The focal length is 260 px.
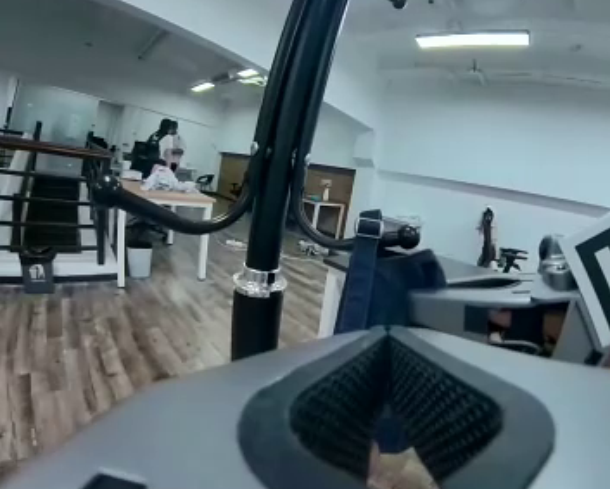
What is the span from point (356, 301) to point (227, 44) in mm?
2803

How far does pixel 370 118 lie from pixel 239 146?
3005 millimetres

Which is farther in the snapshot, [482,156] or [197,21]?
[482,156]

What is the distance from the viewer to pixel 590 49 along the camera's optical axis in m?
1.201

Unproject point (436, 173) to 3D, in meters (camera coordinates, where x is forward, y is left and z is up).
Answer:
(3.264, -1.836, 0.985)

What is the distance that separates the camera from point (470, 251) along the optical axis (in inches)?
123.96

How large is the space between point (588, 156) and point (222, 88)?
677.5 cm

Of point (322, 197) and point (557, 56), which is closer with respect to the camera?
point (557, 56)

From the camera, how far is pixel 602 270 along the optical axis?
77mm

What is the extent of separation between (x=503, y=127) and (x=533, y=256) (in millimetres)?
1820

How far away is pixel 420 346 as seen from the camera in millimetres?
90

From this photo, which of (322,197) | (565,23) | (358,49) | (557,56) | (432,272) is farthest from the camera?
(322,197)

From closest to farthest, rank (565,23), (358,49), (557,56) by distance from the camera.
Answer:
(565,23), (557,56), (358,49)

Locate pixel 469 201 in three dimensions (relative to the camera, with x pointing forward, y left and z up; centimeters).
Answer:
(305.1, -222.2, 54.4)

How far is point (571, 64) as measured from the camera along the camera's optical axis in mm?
1535

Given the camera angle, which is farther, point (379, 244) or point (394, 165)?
point (394, 165)

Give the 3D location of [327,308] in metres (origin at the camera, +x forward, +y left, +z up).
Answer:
(1.267, -0.100, -0.308)

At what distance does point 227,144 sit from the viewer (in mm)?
5650

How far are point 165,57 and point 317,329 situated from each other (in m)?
5.591

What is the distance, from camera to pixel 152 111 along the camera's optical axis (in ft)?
15.487

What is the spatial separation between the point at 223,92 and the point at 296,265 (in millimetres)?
4322

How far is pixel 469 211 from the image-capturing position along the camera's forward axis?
10.091 ft

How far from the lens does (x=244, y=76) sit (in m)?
4.578
